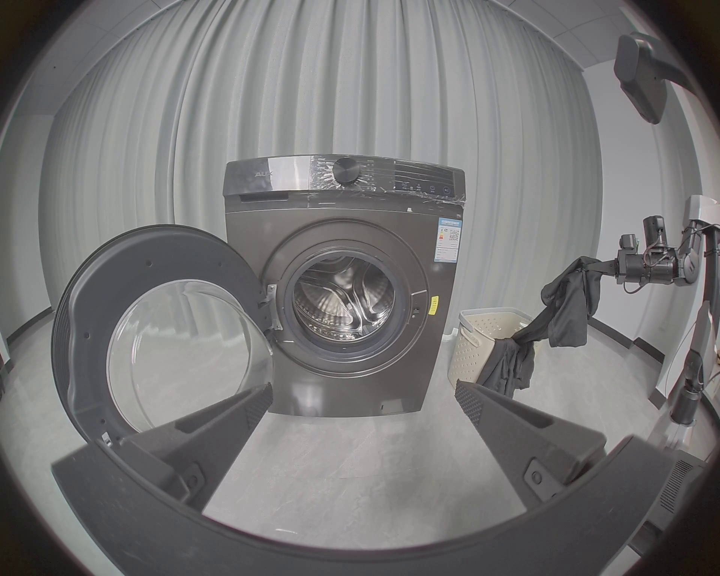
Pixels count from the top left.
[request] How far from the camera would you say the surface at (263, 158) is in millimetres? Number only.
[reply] 369
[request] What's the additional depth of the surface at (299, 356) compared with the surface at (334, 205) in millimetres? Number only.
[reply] 137
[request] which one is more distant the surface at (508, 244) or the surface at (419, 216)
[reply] surface at (508, 244)
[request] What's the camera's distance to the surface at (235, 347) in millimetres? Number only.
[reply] 1000
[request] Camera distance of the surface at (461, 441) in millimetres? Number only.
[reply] 539
